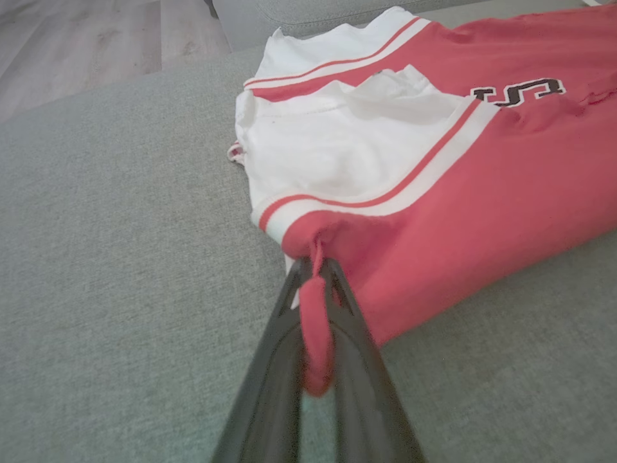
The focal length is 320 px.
(1) Which is more close to camera, the red cloth located at (314,334) or point (352,197)?
Solution: The red cloth located at (314,334).
(2) Does point (116,418) or point (204,68) sit farther from the camera?
Solution: Point (204,68).
(3) Find the distance between point (87,199) and the camera.
Solution: Approximately 19.1 centimetres.
(4) Please compare point (139,49) and point (11,143) and say which is nearer to the camera.
Solution: Point (11,143).
(5) Tell me the distance from the viewpoint to point (464,188).
Solution: Approximately 14.2 centimetres.
